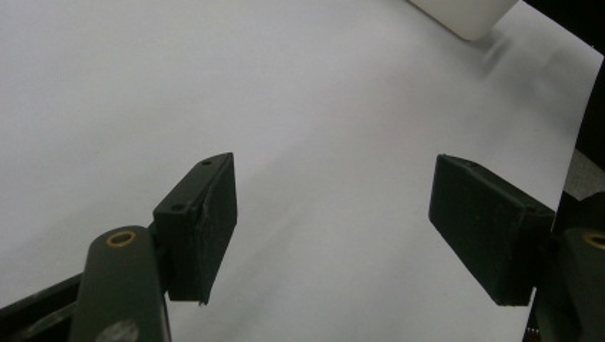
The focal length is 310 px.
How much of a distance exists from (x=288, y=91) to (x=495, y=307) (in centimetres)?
19.7

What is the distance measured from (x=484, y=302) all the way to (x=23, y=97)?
11.59 inches

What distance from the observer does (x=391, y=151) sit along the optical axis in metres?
0.23

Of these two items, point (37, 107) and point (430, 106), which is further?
point (430, 106)

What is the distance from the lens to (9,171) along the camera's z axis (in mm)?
151

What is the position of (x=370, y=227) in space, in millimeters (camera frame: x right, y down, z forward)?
(42, 35, 193)

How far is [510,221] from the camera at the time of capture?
0.240 feet

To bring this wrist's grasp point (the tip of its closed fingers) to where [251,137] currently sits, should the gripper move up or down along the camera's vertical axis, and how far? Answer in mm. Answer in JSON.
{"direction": "up", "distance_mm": 24}

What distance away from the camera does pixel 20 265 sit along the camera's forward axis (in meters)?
0.13

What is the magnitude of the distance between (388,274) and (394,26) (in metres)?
0.25

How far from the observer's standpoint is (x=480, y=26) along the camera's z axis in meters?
0.32

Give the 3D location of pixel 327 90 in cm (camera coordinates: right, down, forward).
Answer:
(1.9, -6.3, 24.2)

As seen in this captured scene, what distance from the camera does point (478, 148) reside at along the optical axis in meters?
0.26

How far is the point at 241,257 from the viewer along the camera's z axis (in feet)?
0.53

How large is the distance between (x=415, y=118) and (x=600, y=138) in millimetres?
1314

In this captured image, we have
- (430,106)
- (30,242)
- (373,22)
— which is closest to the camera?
(30,242)

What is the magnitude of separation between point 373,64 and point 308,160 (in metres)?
0.13

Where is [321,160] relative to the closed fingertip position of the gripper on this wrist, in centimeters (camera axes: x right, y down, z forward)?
(0.3, -0.9, 9.6)

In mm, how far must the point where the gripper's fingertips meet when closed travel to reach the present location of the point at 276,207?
77

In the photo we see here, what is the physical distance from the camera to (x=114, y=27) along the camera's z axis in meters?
0.21

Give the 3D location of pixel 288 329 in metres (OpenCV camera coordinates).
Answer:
(-0.007, 0.078, 0.152)

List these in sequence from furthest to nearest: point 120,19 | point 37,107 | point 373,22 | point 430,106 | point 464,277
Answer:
point 373,22, point 430,106, point 120,19, point 464,277, point 37,107

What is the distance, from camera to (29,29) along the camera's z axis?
194mm

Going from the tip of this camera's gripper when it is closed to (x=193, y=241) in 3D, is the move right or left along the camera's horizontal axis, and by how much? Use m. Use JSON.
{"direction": "left", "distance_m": 0.034}

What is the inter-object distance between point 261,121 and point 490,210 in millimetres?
156

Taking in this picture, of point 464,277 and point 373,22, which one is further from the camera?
point 373,22
